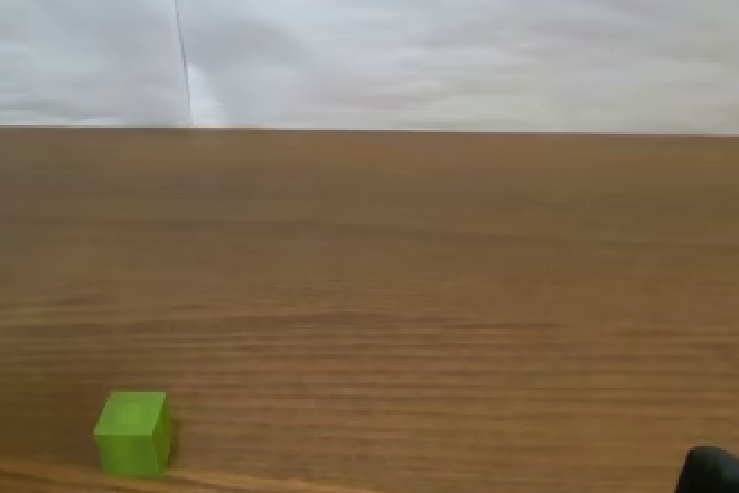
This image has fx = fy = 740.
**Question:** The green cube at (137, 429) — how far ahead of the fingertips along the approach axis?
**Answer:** The remaining forward travel before the fingers are even with the green cube at (137, 429) is 173 mm.

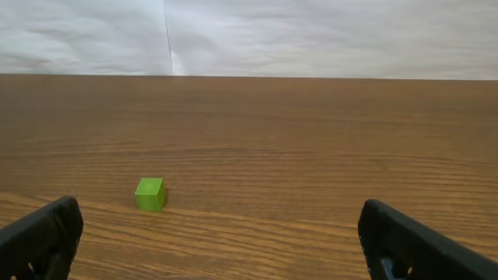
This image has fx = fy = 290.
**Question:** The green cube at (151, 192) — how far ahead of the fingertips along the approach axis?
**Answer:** The remaining forward travel before the fingers are even with the green cube at (151, 192) is 173 mm.

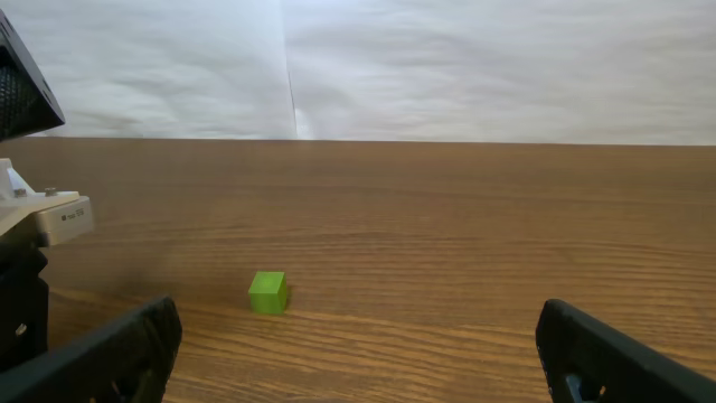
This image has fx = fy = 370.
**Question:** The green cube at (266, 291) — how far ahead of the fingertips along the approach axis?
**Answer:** The remaining forward travel before the fingers are even with the green cube at (266, 291) is 172 mm.

